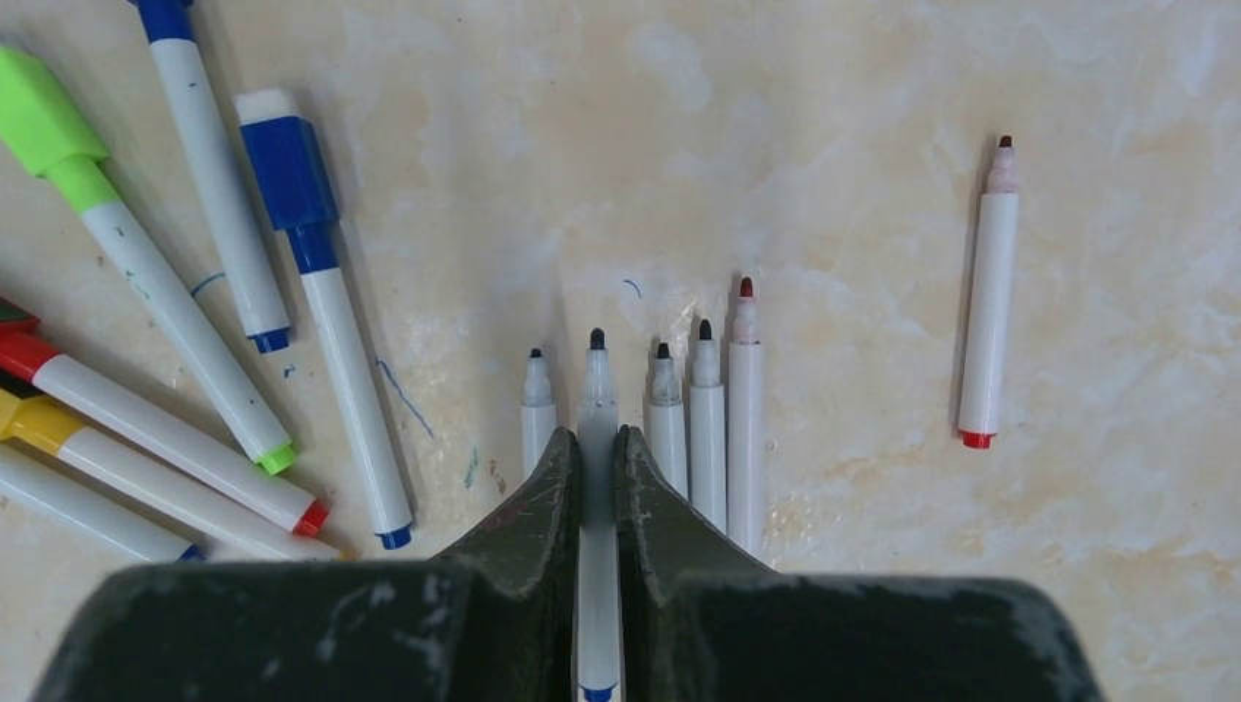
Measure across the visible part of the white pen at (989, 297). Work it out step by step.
True span ≈ 8.6 cm
Edges: (975, 448), (1005, 136)
Apparent span = √((1005 − 975)² + (448 − 136)²) = 313 px
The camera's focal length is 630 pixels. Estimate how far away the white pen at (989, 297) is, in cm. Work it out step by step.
Distance from the camera = focal length × true span ÷ apparent span = 630 × 8.6 ÷ 313 = 17.3 cm
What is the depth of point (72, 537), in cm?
15.8
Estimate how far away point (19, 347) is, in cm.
14.2
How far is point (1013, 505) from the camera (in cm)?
19.1
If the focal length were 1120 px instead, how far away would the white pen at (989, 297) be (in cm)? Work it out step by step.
Distance from the camera = focal length × true span ÷ apparent span = 1120 × 8.6 ÷ 313 = 30.8 cm
